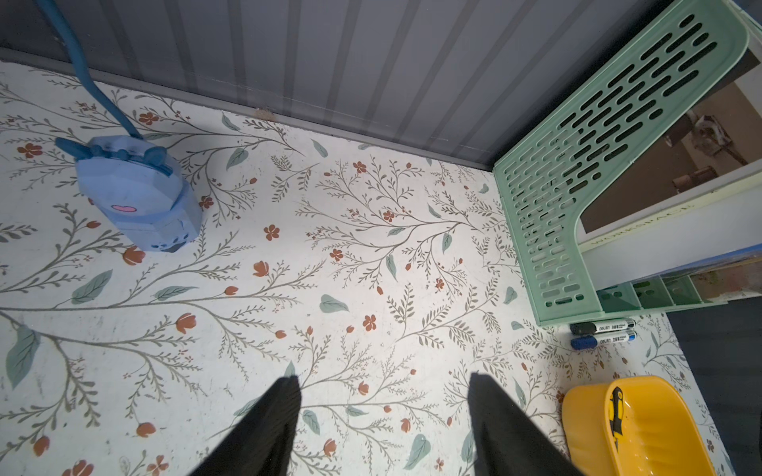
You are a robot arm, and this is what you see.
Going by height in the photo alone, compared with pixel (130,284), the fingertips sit lower.
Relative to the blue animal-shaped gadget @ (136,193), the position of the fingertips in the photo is lower.
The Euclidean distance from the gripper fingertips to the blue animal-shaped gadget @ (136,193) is 19.8 cm.
